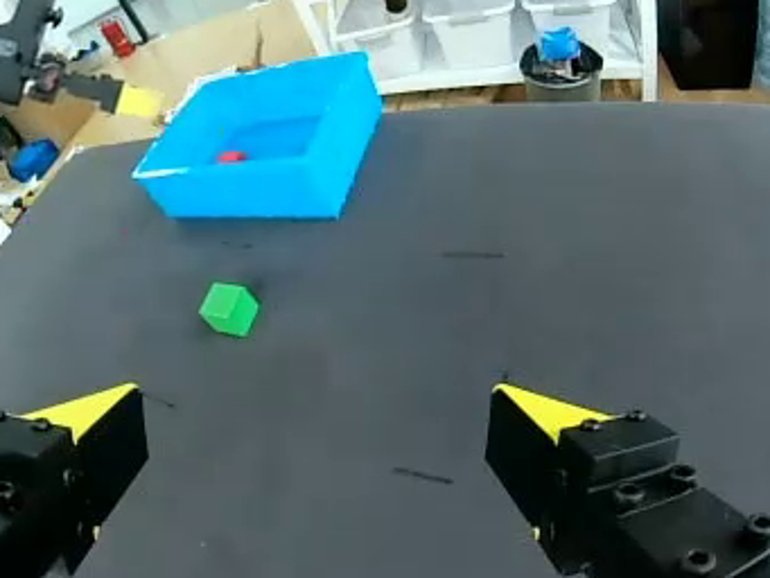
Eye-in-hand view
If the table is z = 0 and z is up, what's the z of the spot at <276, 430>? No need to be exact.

0 centimetres.

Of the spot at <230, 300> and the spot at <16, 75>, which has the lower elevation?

The spot at <230, 300>.

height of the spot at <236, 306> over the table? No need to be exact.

2 centimetres.

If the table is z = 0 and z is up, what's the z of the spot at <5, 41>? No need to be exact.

27 centimetres.

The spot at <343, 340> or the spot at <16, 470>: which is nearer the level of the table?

The spot at <343, 340>.

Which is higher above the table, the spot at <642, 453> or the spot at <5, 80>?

The spot at <5, 80>.

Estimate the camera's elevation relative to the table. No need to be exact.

28 centimetres.

